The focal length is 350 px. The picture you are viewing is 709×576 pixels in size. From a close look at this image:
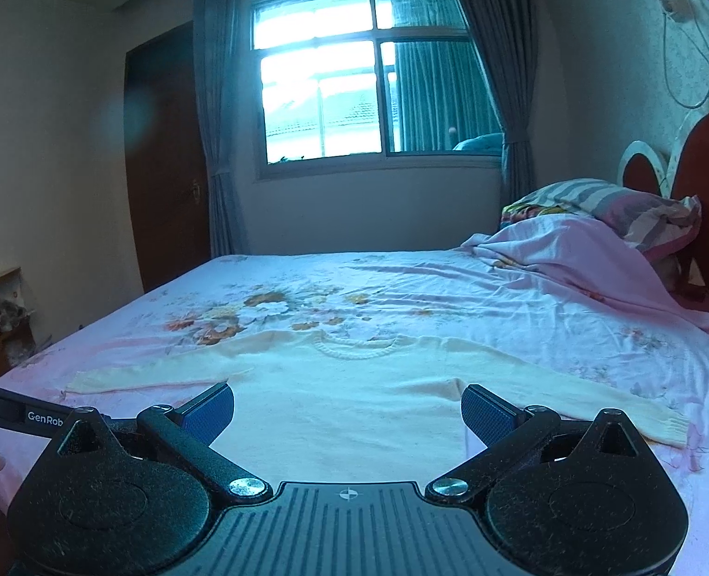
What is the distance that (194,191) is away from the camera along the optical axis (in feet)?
7.573

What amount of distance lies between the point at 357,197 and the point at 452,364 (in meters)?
1.738

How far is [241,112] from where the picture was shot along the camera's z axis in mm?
2128

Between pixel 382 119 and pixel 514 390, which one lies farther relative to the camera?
pixel 382 119

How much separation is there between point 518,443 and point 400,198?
213.1cm

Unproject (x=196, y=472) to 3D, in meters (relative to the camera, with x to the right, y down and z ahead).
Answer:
(-0.033, 0.038, 0.059)

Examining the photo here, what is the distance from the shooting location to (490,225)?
2033mm

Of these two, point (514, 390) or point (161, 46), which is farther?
point (161, 46)

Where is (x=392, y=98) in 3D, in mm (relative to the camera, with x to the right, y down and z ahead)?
(264, -1311, 2130)

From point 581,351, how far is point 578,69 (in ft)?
6.372

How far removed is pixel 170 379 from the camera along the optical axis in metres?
0.566

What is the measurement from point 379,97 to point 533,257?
5.606ft

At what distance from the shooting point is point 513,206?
1.250m

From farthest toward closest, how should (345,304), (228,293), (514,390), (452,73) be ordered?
(452,73)
(228,293)
(345,304)
(514,390)

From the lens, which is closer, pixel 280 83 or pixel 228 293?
pixel 228 293

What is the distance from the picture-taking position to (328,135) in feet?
7.332

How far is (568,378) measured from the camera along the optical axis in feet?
1.551

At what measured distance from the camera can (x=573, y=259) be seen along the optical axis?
31.41 inches

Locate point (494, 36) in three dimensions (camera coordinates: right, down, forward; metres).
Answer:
(0.883, -1.595, 1.627)

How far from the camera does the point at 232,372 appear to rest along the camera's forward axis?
58.3 cm

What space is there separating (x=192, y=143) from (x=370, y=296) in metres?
2.080

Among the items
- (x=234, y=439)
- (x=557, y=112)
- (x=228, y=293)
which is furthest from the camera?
(x=557, y=112)

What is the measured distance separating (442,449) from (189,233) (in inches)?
99.41
